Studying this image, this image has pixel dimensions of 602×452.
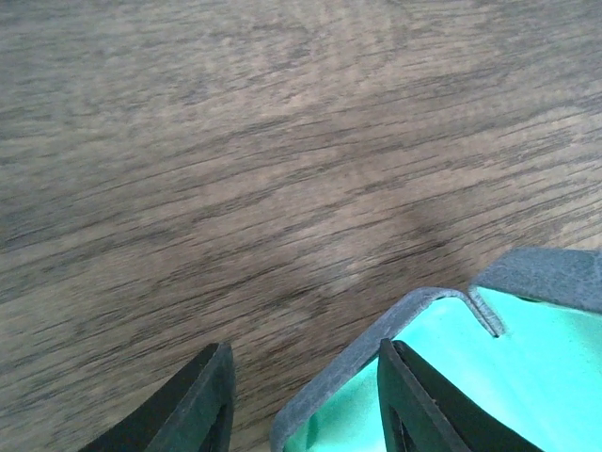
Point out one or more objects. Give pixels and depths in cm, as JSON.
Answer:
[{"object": "case", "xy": [550, 275], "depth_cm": 7.2}]

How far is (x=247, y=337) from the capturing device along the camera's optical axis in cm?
10.2

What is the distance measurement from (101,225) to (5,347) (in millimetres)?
37

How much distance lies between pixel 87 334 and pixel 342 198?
7.8 centimetres

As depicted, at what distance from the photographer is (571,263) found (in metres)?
0.070

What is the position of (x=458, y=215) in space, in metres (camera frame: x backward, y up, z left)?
(-0.119, 0.005, -0.050)

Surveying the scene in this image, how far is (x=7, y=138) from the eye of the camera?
92mm

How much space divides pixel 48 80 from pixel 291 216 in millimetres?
73

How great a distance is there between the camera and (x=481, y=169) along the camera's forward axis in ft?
0.401

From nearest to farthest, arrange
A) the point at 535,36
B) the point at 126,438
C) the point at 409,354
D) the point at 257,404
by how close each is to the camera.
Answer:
the point at 126,438, the point at 409,354, the point at 257,404, the point at 535,36

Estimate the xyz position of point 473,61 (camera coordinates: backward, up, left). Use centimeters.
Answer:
(-12.4, 5.7, -5.7)

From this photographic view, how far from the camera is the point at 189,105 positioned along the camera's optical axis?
10.2cm

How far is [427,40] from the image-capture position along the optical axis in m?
0.121

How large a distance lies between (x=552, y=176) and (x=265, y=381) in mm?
119

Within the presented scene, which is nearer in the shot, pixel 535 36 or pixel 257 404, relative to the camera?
pixel 257 404

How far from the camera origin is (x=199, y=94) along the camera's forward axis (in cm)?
10.3

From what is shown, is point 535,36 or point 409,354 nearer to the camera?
point 409,354

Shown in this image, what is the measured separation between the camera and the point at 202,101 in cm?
10.3
